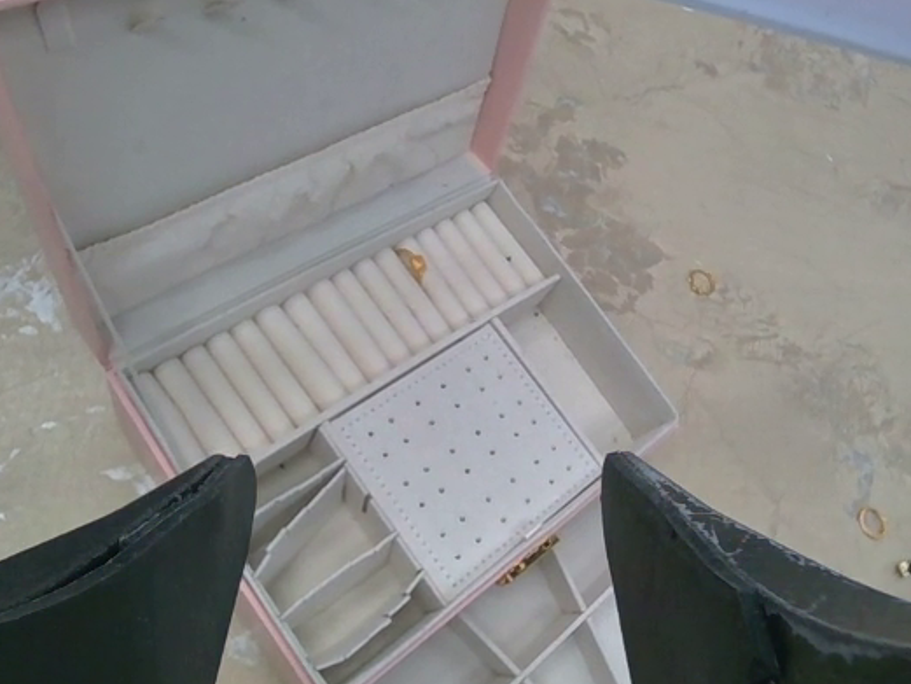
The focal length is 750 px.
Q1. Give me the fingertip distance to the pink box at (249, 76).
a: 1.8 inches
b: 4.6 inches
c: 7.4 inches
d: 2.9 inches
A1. c

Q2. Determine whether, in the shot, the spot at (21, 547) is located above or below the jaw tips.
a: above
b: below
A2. b

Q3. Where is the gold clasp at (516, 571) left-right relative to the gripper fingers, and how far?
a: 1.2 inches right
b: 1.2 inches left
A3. a

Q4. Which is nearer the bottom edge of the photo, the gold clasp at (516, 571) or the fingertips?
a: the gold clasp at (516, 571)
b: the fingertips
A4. a

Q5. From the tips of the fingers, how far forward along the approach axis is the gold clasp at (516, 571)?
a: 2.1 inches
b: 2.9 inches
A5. b

